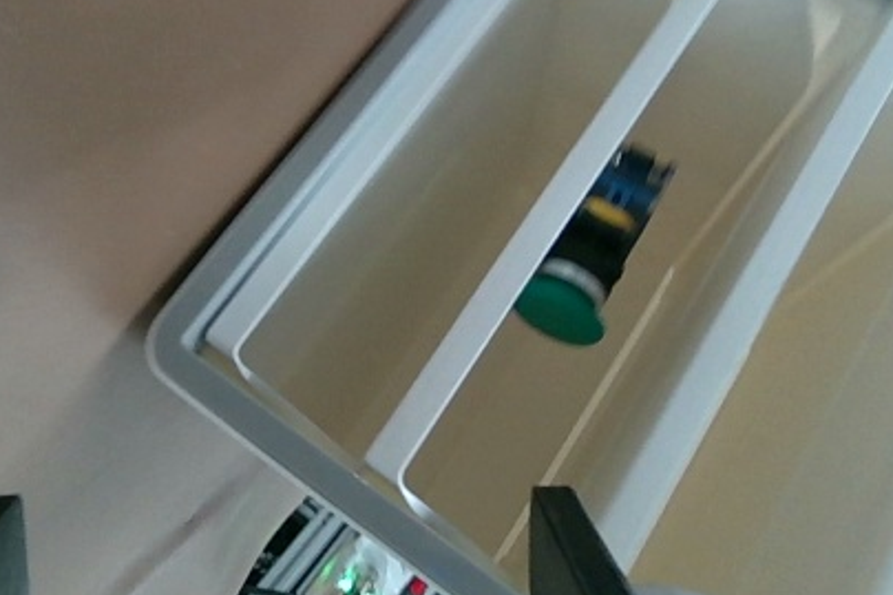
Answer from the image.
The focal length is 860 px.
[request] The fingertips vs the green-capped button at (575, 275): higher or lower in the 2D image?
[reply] Lower.
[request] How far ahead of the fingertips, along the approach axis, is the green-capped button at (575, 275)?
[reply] 158 millimetres.
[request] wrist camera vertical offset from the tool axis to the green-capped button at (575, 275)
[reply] Up 15 millimetres.
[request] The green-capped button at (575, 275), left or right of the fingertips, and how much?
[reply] Right 99 millimetres.
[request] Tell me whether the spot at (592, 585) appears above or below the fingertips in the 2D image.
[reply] Below.
